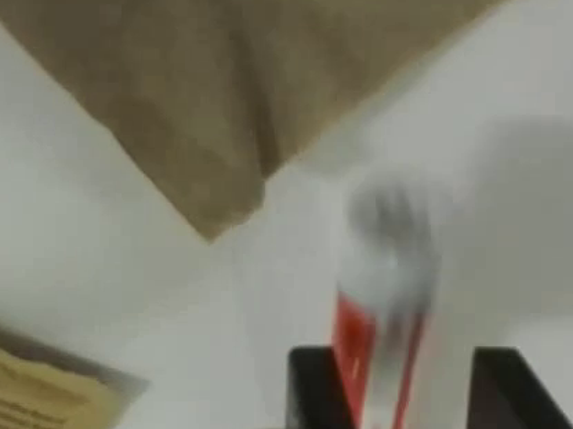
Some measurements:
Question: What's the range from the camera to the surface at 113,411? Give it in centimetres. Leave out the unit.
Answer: 22.5

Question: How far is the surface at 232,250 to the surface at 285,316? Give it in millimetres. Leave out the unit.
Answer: 22

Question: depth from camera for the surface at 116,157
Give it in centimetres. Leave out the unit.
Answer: 19.2

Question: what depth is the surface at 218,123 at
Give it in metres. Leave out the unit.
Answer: 0.169

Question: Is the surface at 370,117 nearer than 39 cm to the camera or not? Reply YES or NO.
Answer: YES

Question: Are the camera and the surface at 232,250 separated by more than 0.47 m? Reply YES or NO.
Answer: NO

